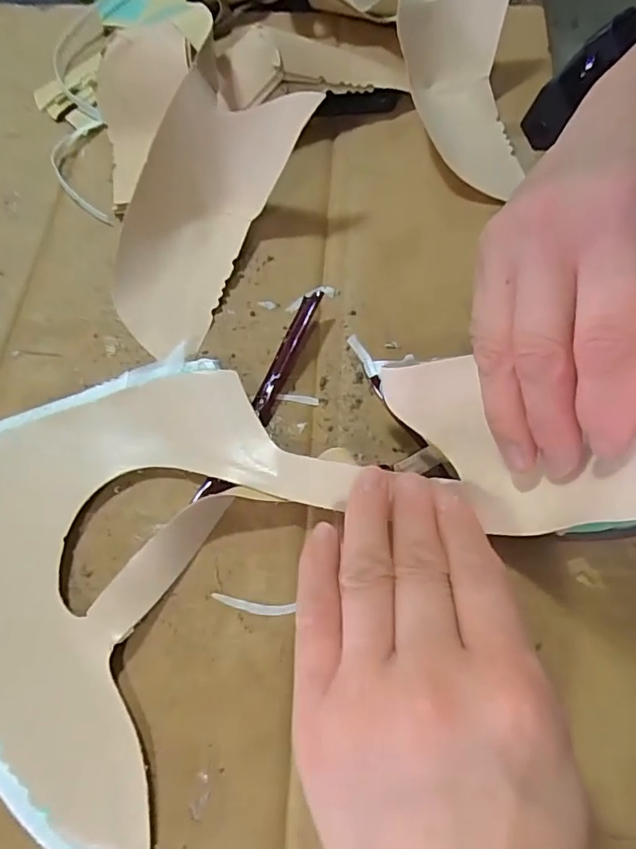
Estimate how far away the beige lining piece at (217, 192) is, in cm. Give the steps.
Opposite edges: (286, 94), (156, 359)
Real size ≈ 15.8 cm
Apparent size = √((286 − 156)² + (359 − 94)²) = 295 px
Focal length ≈ 520 px
Depth = focal length × real size / apparent size = 520 × 15.8 / 295 = 27.9 cm
